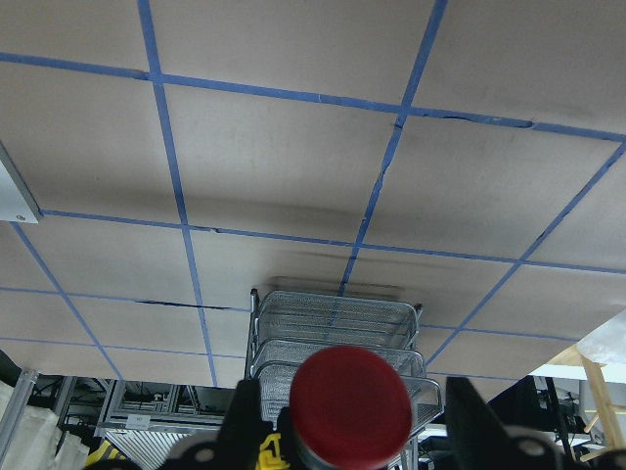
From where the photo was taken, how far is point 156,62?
1.362ft

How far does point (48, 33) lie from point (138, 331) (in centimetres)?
64.5

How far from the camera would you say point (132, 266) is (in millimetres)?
710

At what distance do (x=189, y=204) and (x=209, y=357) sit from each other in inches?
21.42

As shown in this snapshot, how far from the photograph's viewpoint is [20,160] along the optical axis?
52.4cm

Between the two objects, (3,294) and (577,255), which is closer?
(577,255)

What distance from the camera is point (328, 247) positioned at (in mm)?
646

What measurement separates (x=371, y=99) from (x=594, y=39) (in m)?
0.193

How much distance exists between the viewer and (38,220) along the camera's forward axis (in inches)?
24.11

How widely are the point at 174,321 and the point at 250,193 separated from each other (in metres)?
0.425

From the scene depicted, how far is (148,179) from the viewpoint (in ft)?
1.787

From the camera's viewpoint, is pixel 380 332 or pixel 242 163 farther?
pixel 380 332

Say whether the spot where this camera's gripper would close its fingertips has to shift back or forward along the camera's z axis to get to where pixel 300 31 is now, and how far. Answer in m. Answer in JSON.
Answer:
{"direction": "forward", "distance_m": 0.226}

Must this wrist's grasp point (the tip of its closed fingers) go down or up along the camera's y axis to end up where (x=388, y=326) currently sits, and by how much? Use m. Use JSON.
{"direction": "down", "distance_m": 0.098}

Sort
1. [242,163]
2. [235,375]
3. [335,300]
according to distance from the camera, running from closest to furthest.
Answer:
[242,163]
[335,300]
[235,375]

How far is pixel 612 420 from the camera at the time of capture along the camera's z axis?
38.69 inches

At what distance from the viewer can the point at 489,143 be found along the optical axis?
0.477m

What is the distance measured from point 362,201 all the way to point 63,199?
1.252ft

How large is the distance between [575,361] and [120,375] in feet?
3.698

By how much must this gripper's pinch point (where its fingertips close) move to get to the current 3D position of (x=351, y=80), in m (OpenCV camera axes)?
(0.021, -0.203, 0.262)

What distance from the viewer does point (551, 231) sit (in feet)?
1.954

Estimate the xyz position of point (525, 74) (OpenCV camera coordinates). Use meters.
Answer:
(0.190, -0.147, 0.410)

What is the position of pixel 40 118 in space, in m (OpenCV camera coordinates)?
(-0.288, -0.123, 0.474)

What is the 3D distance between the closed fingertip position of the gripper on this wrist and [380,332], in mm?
655

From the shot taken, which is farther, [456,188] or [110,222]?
[110,222]

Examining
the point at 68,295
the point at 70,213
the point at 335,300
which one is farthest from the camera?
the point at 68,295

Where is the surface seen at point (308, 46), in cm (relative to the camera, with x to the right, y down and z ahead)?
(-0.6, -16.6, 39.6)
